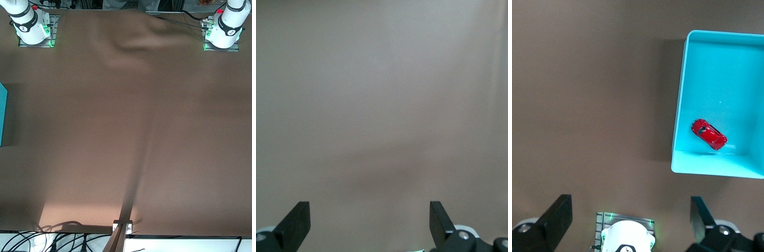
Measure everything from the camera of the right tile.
The remaining forward travel before the fingers are even with the blue box at pixel column 716, row 163 is thirty-six centimetres.
From the lens, the red beetle toy at pixel column 708, row 134 is about fifty-two centimetres away.
To line the gripper up with the red beetle toy at pixel column 708, row 134, it needs to move seventeen centimetres to the right.
The side of the gripper that the blue box at pixel column 716, row 163 is on is the right.
